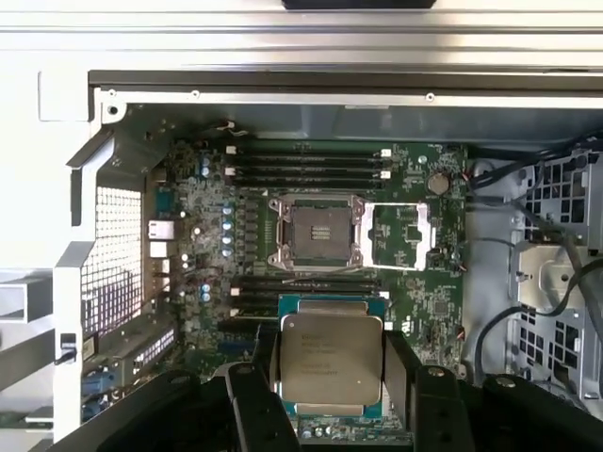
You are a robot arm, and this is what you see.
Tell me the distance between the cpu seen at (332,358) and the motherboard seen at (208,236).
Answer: 0.244 m
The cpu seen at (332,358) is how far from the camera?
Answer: 0.158 m
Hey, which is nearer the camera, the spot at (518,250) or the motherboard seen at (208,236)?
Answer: the spot at (518,250)
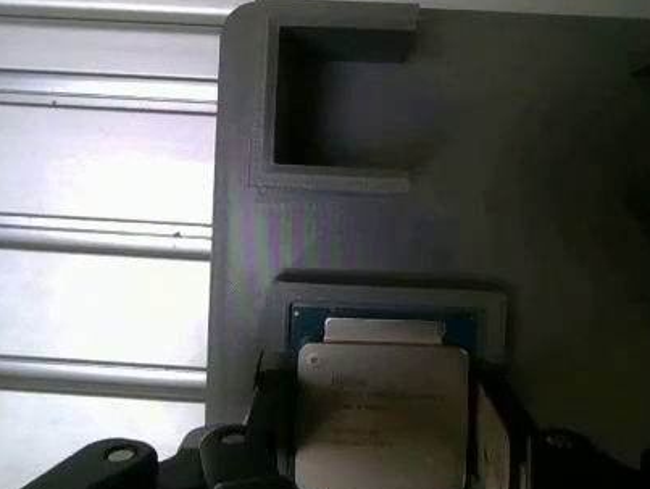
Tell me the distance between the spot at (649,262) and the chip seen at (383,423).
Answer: 0.081 m
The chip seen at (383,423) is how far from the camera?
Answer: 0.159 m
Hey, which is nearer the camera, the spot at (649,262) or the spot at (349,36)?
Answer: the spot at (349,36)
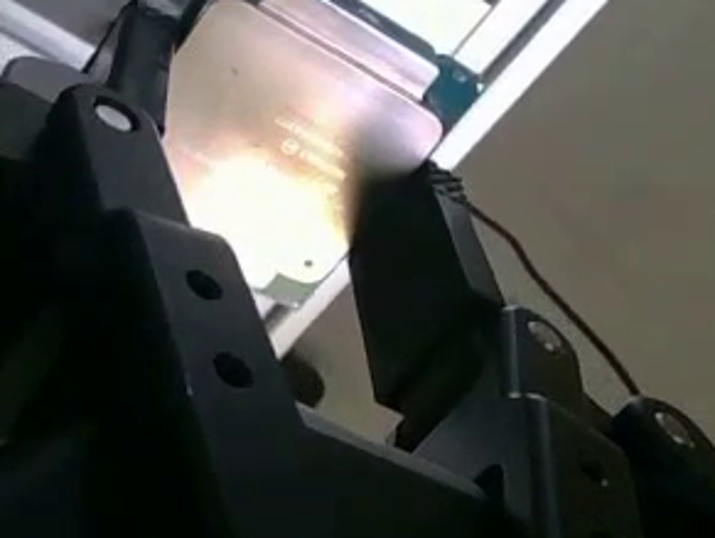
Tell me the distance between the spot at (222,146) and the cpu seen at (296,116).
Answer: 0.012 m
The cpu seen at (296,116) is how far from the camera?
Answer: 0.141 m
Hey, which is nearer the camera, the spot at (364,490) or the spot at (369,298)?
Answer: the spot at (364,490)
